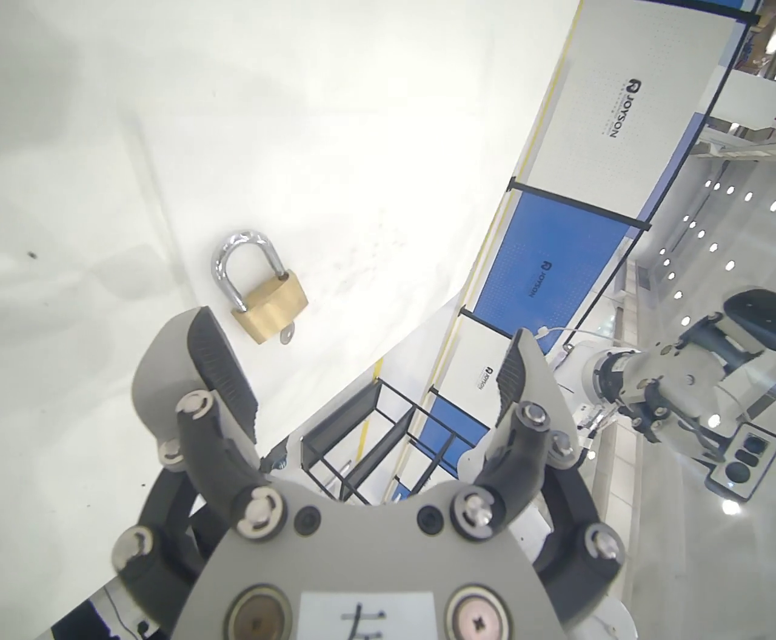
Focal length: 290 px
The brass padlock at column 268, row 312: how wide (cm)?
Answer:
4.0 centimeters
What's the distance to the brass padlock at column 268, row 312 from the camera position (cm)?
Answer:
18.3 centimeters
